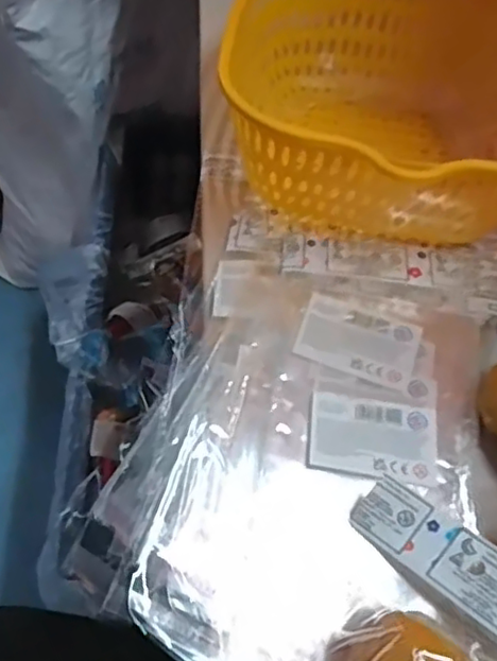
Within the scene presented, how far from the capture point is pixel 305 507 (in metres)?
0.322

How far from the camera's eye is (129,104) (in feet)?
2.892

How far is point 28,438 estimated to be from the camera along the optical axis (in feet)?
3.443

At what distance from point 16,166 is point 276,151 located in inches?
29.72

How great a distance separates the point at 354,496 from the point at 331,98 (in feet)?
0.915

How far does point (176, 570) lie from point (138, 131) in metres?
0.736

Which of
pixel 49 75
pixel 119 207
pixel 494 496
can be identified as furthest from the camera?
pixel 119 207

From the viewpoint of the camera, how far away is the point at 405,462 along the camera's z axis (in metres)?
0.334

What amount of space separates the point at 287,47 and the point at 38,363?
32.20 inches

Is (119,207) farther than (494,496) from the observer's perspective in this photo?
Yes

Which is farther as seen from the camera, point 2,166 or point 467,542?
point 2,166

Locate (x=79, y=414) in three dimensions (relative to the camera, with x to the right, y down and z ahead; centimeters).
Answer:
(-17.7, 8.8, 67.5)

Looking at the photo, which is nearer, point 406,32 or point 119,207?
point 406,32

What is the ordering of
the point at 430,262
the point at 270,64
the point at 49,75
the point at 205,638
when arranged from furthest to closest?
the point at 49,75, the point at 270,64, the point at 430,262, the point at 205,638

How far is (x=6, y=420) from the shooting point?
3.556ft

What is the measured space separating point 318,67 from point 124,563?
13.78 inches

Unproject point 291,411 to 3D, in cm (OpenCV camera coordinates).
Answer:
(2.0, 4.1, 33.9)

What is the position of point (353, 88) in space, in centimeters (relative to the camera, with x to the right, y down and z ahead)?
(6.7, -16.2, 47.5)

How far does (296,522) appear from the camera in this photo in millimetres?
320

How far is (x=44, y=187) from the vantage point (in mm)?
998

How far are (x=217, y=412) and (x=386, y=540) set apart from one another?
0.097m

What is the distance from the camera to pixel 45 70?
73.3cm

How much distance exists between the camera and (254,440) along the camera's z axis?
0.330 m
